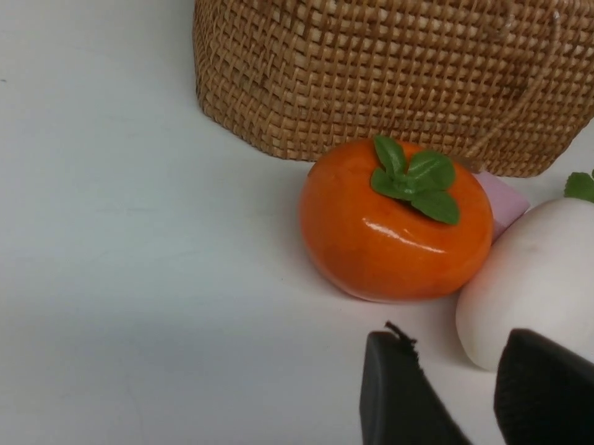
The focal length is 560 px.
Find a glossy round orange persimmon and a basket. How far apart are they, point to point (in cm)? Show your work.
Glossy round orange persimmon: at (396, 257), depth: about 21.8 cm
Basket: at (479, 79), depth: about 30.2 cm
Difference across the image: about 11.4 cm
Depth difference = 30.2 - 21.8 = 8.4 cm
Total distance = sqrt(difference across the image^2 + depth difference^2) = sqrt(11.4^2 + 8.4^2) = 14.2 cm
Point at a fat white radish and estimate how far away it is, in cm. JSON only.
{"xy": [545, 286], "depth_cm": 22.6}
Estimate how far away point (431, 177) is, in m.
0.231
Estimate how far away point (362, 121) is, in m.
0.313
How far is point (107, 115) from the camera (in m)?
0.322
